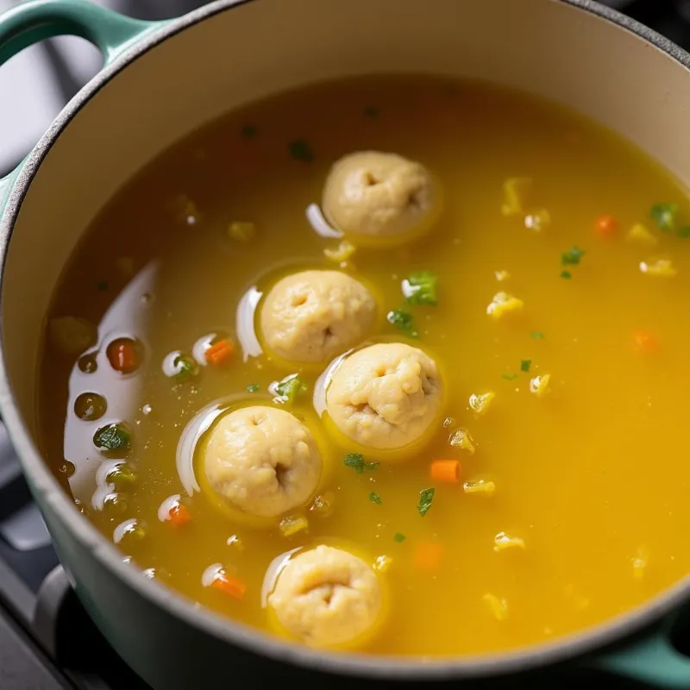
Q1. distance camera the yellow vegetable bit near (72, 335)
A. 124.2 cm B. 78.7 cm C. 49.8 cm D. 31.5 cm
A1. C. 49.8 cm

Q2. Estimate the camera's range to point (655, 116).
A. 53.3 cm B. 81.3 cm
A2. A. 53.3 cm

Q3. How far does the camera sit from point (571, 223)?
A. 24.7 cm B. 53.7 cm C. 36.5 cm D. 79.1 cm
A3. B. 53.7 cm

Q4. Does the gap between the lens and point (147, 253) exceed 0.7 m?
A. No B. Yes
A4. A. No

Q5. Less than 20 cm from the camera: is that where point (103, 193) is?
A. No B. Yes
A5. A. No

